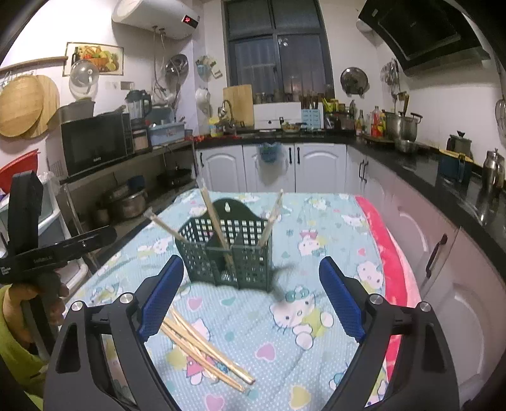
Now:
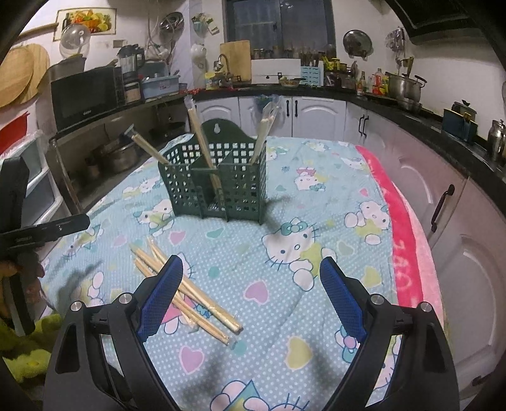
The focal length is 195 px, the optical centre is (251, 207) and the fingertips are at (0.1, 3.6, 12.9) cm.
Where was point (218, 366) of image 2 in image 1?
[236, 408]
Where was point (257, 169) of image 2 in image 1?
[265, 250]
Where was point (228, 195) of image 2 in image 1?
[240, 269]
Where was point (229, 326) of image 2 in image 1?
[244, 379]
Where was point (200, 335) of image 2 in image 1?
[220, 386]
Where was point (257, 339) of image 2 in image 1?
[267, 388]
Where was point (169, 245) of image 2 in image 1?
[188, 310]
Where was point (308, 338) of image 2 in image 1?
[307, 385]
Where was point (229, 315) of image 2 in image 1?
[243, 371]
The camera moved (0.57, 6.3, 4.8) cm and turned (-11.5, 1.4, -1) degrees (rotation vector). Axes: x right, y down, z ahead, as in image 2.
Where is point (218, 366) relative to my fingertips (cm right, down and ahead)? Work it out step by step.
Same point in image 1: (236, 408)
Lens distortion: too large to triangulate
Estimated depth ≈ 14.7 cm
Right of the camera ≈ -3.4 cm
Down from the camera ≈ 16.2 cm
From the fingertips = (right, down, depth) - fingertips = (-3.4, 16.2, 14.7) - (0.1, 3.6, 12.9) = (-3.5, 12.6, 1.8) cm
Between the fingers? no
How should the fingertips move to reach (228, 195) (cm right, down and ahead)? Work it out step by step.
Same point in image 1: (240, 269)
Lens distortion: too large to triangulate
Estimated depth ≈ 31.2 cm
Right of the camera = (x - centre x) * depth / focal length = (228 - 251) * 31.2 / 195 = -3.7 cm
Down from the camera = (y - centre y) * depth / focal length = (195 - 207) * 31.2 / 195 = -1.9 cm
From the fingertips = (right, down, depth) - fingertips = (-3.7, -1.9, 31.2) - (0.1, 3.6, 12.9) = (-3.8, -5.5, 18.3) cm
Between the fingers? no
